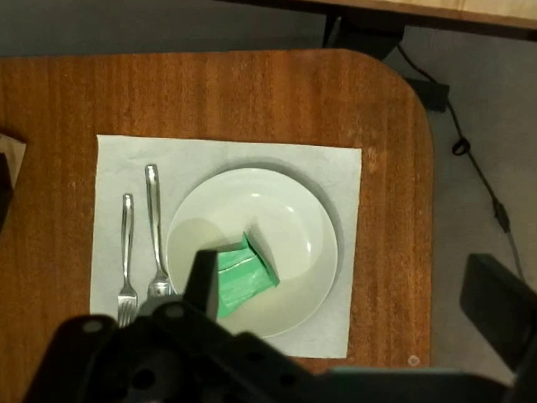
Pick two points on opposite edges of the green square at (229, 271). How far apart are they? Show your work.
Actual span ≈ 7.0 cm
Edges: (217, 255), (249, 299)
Span in pixels = √((249 − 217)² + (299 − 255)²) = 54 px
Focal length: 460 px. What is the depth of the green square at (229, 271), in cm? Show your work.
Depth = focal length × actual span ÷ span in pixels = 460 × 7.0 ÷ 54 = 59.6 cm
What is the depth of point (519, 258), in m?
1.358
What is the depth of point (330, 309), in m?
0.612
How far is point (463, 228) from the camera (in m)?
1.354
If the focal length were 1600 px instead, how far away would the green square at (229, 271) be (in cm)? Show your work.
Depth = focal length × actual span ÷ span in pixels = 1600 × 7.0 ÷ 54 = 207.4 cm
